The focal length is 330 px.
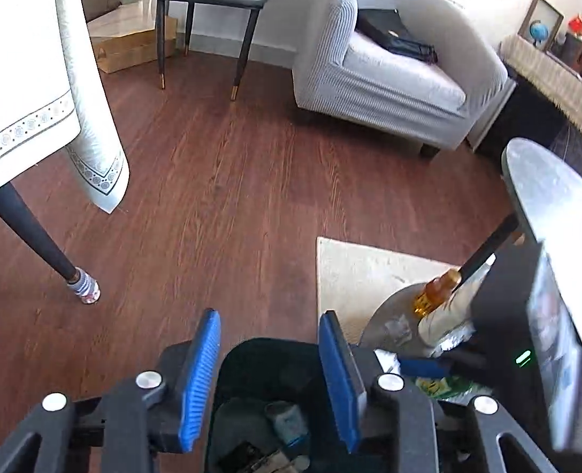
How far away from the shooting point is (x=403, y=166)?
1.22 m

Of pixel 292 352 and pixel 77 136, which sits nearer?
pixel 77 136

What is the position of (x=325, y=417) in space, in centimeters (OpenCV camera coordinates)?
(6.4, 31.3, 50.7)

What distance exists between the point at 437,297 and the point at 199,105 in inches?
40.27

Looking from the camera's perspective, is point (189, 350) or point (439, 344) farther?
point (439, 344)

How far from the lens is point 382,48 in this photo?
1.00 meters

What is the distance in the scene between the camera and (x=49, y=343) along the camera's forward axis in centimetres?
49.9

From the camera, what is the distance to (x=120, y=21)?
5.316 ft

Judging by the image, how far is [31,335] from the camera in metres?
0.49

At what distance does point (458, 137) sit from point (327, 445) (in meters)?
1.14

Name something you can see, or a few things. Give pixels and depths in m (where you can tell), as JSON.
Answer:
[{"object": "armchair", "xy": [380, 63], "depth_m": 0.916}, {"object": "round grey side table", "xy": [556, 202]}]

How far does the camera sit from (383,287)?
0.81 m

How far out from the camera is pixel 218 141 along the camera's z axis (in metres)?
1.01

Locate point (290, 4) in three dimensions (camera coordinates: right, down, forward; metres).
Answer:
(0.014, -1.072, 1.249)

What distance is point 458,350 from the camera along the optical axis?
20.7 centimetres

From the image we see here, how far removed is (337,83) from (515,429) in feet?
3.48

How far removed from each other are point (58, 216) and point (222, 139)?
0.56 meters

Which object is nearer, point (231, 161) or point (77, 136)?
point (77, 136)
